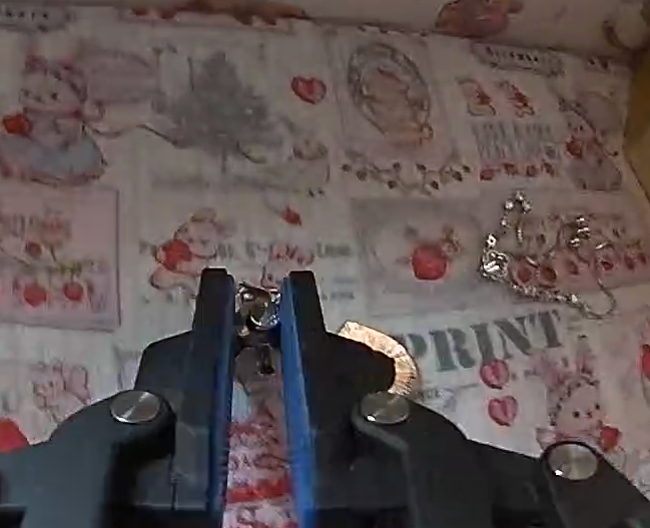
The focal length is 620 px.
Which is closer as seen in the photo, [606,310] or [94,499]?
[94,499]

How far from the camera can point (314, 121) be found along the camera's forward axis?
0.165 metres

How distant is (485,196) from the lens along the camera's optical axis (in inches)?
6.90

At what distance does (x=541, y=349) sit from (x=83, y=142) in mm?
131

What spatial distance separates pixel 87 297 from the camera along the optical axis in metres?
0.125

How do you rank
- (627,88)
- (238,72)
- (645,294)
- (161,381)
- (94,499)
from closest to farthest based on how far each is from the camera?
(94,499) < (161,381) < (238,72) < (645,294) < (627,88)

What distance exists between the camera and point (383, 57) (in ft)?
0.596

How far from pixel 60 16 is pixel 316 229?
0.091 meters

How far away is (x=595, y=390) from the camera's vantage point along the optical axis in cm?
16.1

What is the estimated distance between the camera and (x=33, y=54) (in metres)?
0.140

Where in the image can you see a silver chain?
(548,257)

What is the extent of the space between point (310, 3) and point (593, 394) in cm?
14.1

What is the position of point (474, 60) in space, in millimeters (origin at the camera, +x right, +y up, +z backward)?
(52, 66, -195)

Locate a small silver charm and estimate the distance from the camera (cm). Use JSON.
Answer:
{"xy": [257, 313], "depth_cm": 12.7}

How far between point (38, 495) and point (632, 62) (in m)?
0.259

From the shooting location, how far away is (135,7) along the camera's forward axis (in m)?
0.157

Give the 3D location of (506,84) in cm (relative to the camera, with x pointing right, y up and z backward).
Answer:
(6.3, 5.8, -19.6)

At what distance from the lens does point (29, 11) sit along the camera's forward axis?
145mm

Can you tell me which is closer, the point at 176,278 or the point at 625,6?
the point at 176,278
